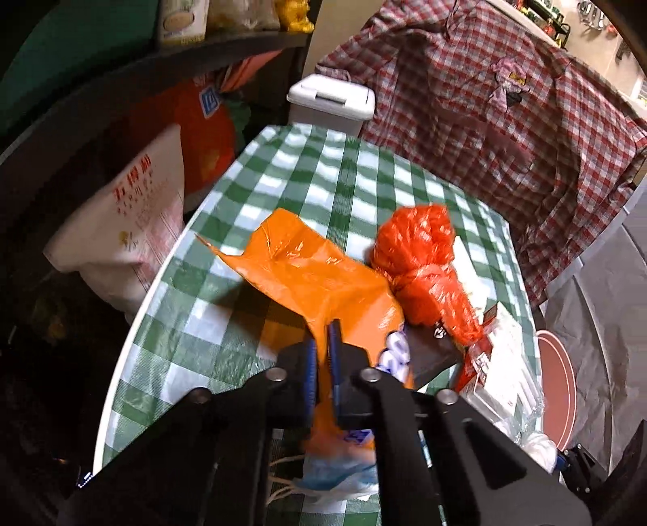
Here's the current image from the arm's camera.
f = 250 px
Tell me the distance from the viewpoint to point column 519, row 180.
I'd estimate 47.5 centimetres.
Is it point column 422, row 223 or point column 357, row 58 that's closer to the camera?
Point column 422, row 223 is in front.
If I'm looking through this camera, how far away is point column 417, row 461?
Roughly 4.1 centimetres from the viewpoint.
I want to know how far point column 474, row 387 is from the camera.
About 14.7 centimetres from the camera.
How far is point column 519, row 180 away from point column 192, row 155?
approx 74.9 centimetres
